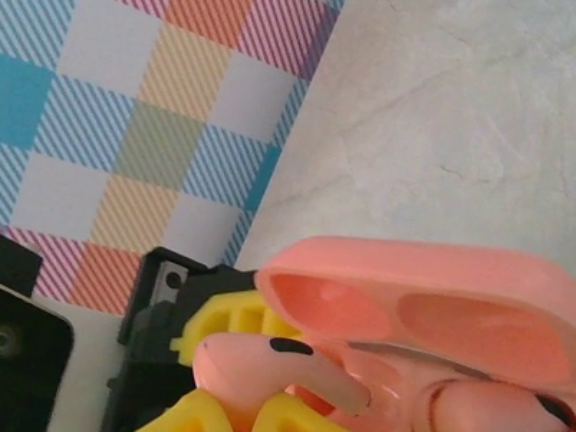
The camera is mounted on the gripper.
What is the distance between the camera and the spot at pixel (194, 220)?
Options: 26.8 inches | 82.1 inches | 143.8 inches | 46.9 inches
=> 26.8 inches
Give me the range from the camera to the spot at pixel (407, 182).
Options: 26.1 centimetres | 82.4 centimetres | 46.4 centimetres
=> 46.4 centimetres
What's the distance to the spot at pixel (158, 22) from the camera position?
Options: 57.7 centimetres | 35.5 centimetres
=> 57.7 centimetres
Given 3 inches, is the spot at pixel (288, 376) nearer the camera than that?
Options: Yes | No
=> No
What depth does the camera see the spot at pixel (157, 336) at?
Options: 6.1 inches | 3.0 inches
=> 6.1 inches
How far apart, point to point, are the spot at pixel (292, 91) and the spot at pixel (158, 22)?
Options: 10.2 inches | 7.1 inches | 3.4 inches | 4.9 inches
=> 7.1 inches
